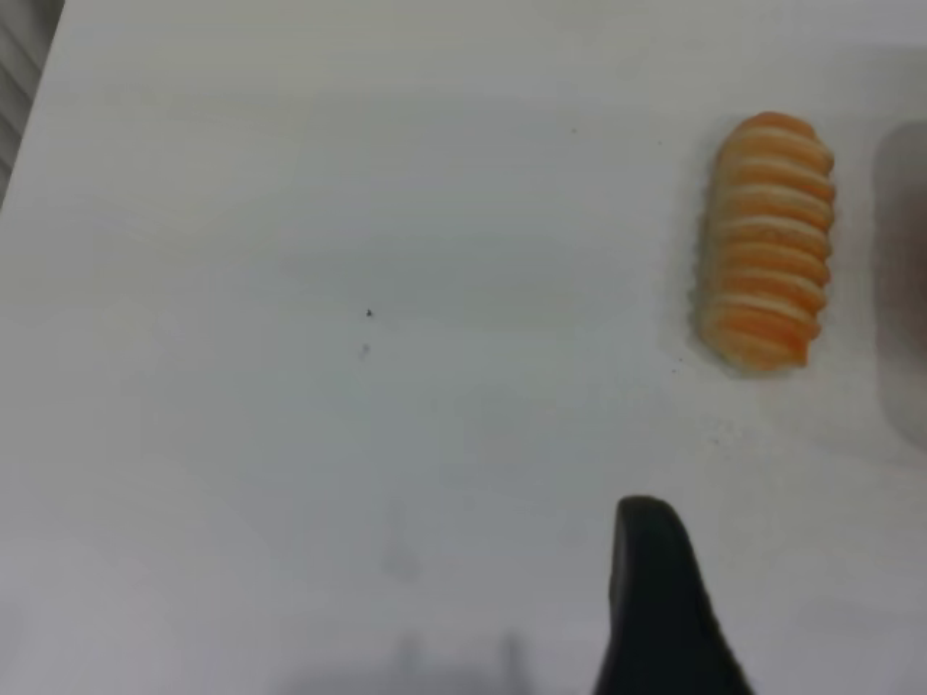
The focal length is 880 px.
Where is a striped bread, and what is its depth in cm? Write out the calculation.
Location: (771, 213)
Opposite edges: (707, 237), (829, 246)
Size in the image = √((829 − 707)² + (246 − 237)²) = 122 px
Actual size ≈ 6.1 cm
Distance = focal length × actual size ÷ size in the image = 880 × 6.1 ÷ 122 = 44.0 cm
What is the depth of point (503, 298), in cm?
48.4
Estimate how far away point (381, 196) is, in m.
0.51
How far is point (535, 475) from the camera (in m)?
0.45
